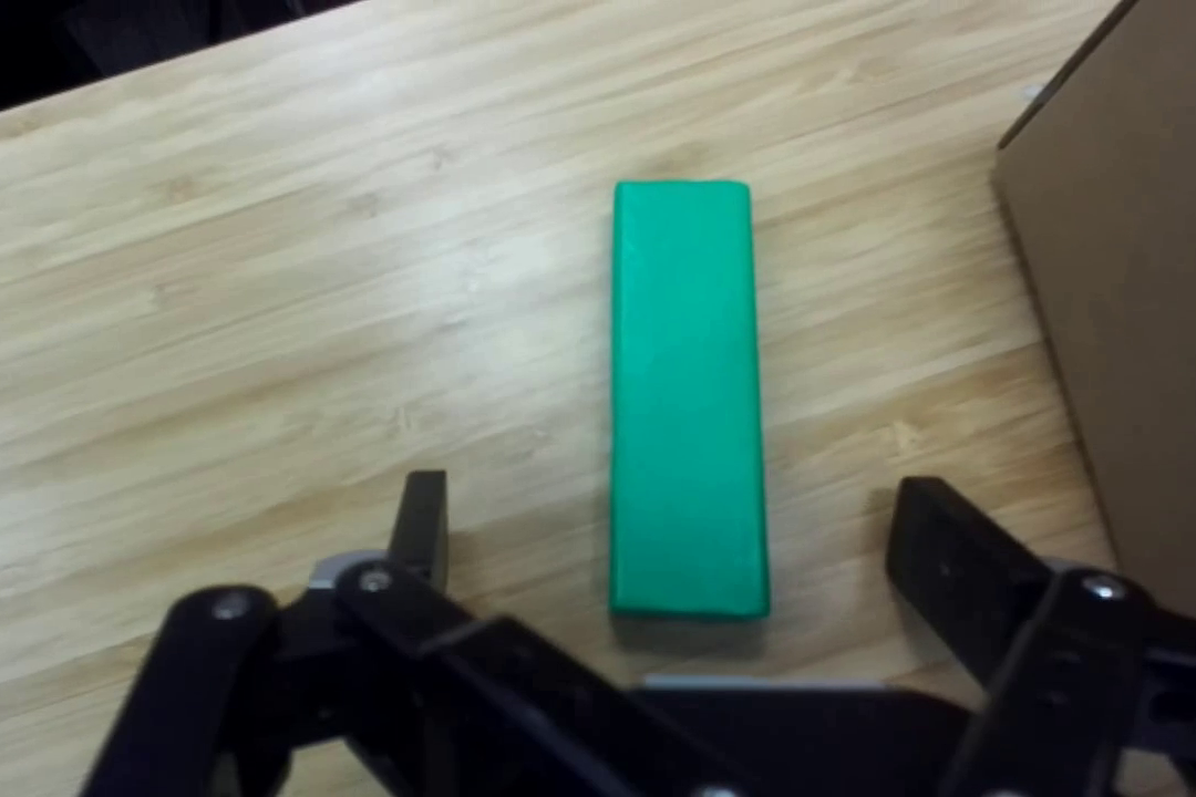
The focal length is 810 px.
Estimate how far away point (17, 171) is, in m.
0.201
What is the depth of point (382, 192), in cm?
19.4
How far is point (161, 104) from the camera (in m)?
0.204
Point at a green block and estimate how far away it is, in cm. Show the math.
Position in the image: (689, 399)
Edge pixels: (689, 180), (689, 617)
Apparent size = 617 − 180 = 437 px
Physical size ≈ 8.9 cm
Distance from the camera = focal length × physical size / apparent size = 810 × 8.9 / 437 = 16.5 cm
